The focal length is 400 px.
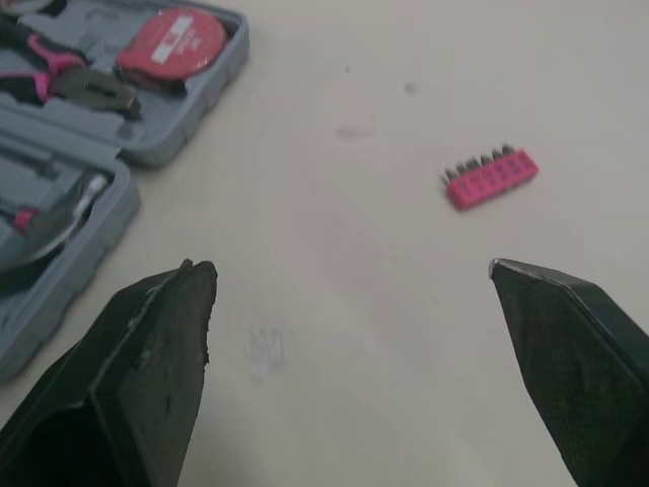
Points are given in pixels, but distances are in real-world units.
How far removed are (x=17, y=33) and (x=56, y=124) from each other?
0.09 m

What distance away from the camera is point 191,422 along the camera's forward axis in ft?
0.26

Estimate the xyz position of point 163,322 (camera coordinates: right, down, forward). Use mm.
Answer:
(-27, 13, 66)

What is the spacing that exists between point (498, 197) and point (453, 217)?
0.096ft

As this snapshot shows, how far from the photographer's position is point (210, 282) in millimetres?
99

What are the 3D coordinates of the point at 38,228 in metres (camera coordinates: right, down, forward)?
(-0.143, -0.008, 0.198)

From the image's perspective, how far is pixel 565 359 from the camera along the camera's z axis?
69mm

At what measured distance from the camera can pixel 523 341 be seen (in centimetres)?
8.5

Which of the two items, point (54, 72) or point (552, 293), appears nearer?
point (552, 293)

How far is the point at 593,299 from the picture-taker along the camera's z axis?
0.07 meters

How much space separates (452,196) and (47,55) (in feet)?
0.86

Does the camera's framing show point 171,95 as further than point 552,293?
Yes

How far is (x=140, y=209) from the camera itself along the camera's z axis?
0.745ft

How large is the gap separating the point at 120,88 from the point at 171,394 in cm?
23.2

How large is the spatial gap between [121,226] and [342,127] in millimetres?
141

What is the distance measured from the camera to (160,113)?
25.3 centimetres

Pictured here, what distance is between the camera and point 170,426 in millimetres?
67

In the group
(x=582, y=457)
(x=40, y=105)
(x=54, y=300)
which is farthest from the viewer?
(x=40, y=105)

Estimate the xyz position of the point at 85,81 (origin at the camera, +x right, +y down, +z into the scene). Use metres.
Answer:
(-0.147, -0.100, 0.244)

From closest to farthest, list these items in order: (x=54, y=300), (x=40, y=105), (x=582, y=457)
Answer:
(x=582, y=457), (x=54, y=300), (x=40, y=105)

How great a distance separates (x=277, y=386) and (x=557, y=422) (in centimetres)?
12.2

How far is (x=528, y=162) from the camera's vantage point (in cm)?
22.0

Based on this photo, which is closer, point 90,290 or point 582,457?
point 582,457
